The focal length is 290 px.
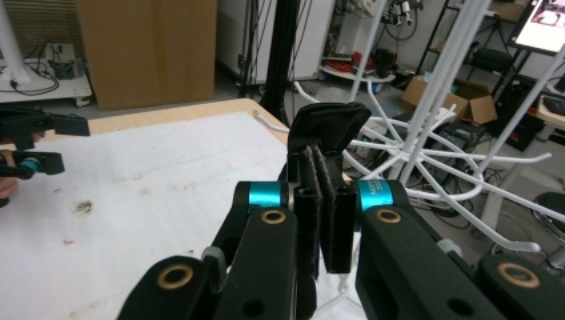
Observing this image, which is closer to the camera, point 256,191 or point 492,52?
point 256,191

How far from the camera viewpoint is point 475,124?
1647mm

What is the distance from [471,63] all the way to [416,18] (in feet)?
2.638

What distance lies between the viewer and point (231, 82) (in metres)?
2.433

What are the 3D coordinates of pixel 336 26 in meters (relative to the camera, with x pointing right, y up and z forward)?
(0.559, 1.369, 2.931)

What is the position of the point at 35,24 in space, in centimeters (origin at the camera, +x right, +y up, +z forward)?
(-161.3, 89.0, 188.4)

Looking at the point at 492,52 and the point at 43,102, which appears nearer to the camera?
the point at 43,102

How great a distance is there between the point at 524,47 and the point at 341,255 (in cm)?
164.1

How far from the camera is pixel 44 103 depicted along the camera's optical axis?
176.2 cm

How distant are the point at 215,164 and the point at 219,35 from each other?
2216 mm

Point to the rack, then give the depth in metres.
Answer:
(427, 106), 0.178 metres

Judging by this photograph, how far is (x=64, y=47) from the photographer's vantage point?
1.977 metres

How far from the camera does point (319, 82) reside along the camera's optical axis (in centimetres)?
286.4

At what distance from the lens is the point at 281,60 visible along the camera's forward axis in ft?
4.561

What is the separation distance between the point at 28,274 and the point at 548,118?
1438 millimetres

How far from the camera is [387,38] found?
3.242 meters

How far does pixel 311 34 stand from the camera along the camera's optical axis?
7.937 feet

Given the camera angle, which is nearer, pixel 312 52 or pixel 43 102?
pixel 43 102
